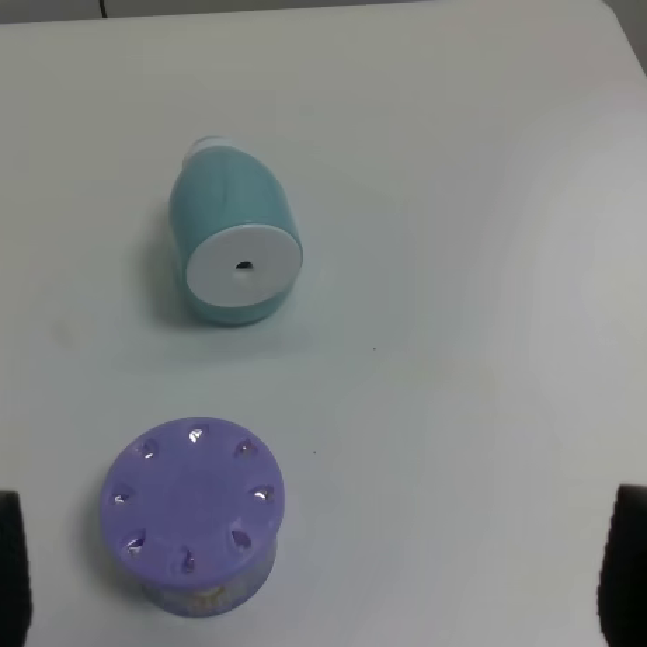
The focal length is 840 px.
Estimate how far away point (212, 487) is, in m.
0.348
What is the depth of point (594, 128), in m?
0.565
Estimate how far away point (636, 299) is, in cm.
47.5
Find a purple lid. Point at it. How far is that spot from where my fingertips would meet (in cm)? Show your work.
Where the fingertips would meet: pixel (328, 559), depth ~ 12.0 cm
Purple lid: pixel (191, 505), depth ~ 34.4 cm
Forward = object depth - fingertip depth = 34.4 - 12.0 = 22.4 cm
Right of the fingertips ~ -4.7 cm
Down from the fingertips ~ 3.6 cm
Total distance = sqrt(forward**2 + right**2 + down**2) = sqrt(22.4**2 + (-4.7)**2 + 3.6**2) = 23.2 cm
